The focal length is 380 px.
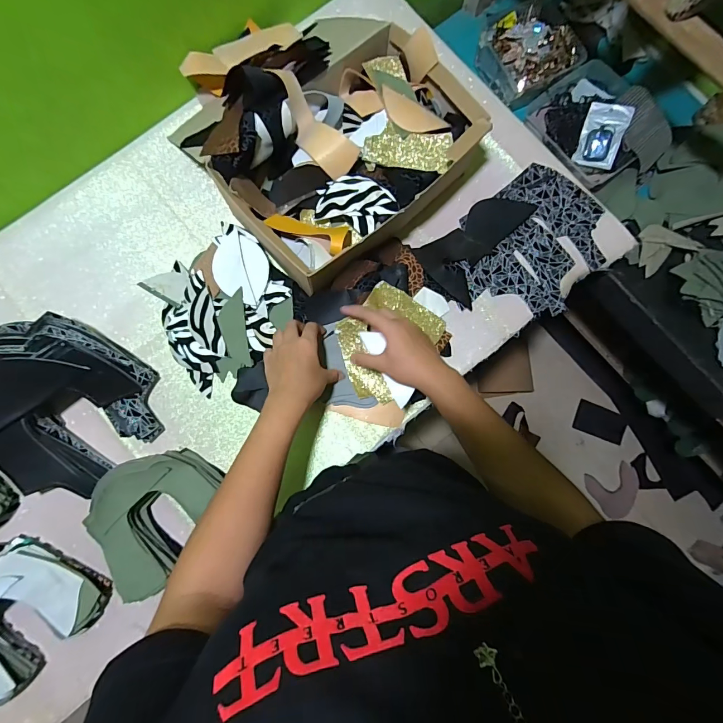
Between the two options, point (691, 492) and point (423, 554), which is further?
point (691, 492)

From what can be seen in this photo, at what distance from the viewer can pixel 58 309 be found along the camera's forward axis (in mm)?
552

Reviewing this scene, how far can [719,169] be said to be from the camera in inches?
26.30

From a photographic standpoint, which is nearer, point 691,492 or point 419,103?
point 419,103

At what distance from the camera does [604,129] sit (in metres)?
0.64

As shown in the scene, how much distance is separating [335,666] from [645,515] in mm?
1463

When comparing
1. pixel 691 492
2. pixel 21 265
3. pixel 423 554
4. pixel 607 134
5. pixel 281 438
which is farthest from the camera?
pixel 691 492

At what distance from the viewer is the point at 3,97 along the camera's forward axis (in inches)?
18.12

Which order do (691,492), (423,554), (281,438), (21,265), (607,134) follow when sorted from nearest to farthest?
1. (423,554)
2. (281,438)
3. (21,265)
4. (607,134)
5. (691,492)

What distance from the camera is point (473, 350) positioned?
1.812ft

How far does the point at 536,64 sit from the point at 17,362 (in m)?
0.93

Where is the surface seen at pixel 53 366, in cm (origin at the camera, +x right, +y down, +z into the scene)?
(-37.8, 0.7, 46.0)

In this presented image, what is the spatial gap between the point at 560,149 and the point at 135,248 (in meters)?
0.73

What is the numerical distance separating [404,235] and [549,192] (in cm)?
22.7

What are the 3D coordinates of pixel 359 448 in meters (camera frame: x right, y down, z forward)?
(-0.003, 0.122, 0.529)

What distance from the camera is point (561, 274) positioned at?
1.850 ft

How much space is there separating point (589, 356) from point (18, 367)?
142.3cm

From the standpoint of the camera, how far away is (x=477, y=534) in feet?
0.66

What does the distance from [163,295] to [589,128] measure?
0.76 m

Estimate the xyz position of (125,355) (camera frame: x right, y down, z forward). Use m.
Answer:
(-0.319, -0.009, 0.507)

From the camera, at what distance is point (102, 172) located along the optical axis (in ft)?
1.89

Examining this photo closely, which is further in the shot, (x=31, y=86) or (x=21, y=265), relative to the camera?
(x=21, y=265)

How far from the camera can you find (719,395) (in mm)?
669
